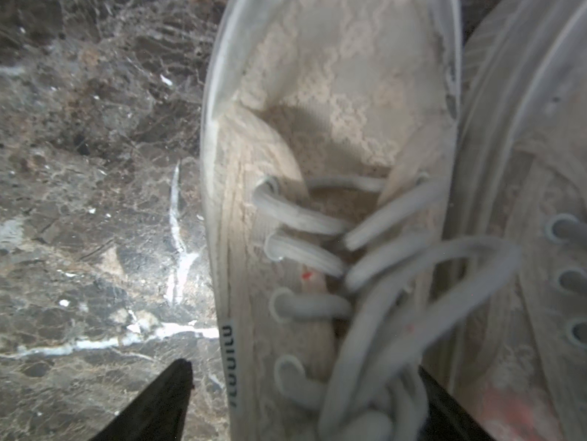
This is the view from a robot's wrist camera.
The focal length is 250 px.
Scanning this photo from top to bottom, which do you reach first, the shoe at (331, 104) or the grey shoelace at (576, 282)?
the shoe
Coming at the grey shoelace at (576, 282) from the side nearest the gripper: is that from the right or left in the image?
left
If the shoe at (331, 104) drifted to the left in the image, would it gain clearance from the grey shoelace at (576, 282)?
yes
